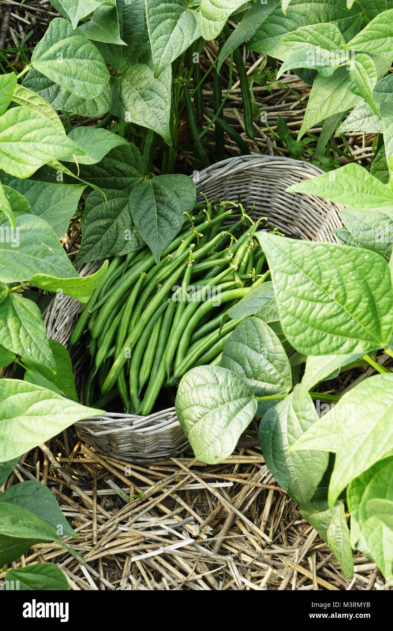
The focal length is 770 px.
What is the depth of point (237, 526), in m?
0.654
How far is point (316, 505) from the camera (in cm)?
55.3
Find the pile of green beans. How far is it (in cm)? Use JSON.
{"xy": [168, 308], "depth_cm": 70.6}
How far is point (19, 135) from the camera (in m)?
0.489
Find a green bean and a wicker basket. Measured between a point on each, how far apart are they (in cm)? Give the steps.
Green bean: at (140, 328), depth ≈ 69.6 cm
Wicker basket: at (216, 185), depth ≈ 77.8 cm
Gap across the image ≈ 16.0 cm
Depth gap = 77.8 - 69.6 = 8.2 cm
Straight-line distance = sqrt(gap across the image^2 + depth gap^2) = sqrt(16.0^2 + 8.2^2) = 18.0 cm
